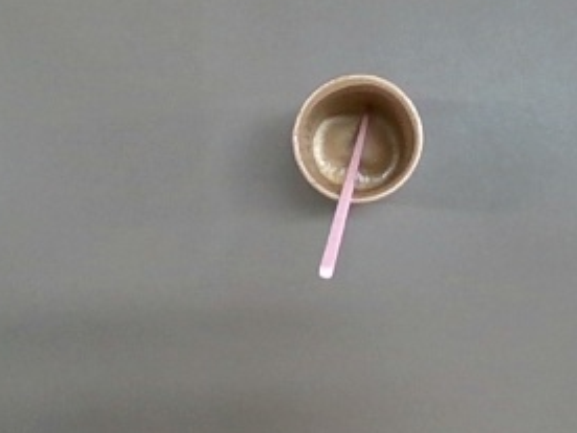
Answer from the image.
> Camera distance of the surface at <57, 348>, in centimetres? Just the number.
66.2
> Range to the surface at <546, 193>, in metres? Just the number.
0.621
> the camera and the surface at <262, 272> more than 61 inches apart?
no
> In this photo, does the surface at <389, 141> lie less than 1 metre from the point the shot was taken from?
yes
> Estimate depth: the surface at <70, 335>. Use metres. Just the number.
0.661
